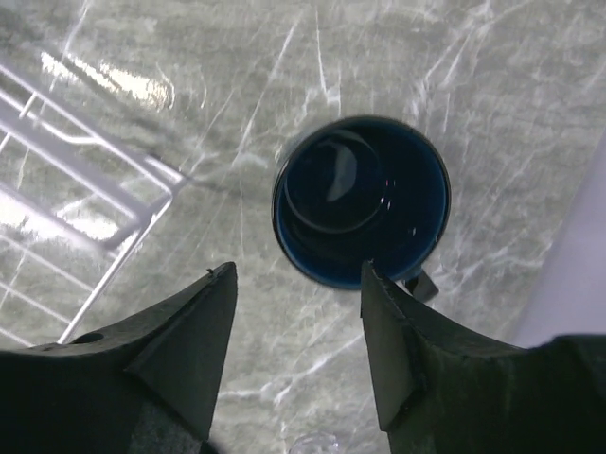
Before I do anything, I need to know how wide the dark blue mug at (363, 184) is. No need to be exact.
Roughly 9 centimeters.
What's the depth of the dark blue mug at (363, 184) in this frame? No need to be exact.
It's about 26 centimeters away.
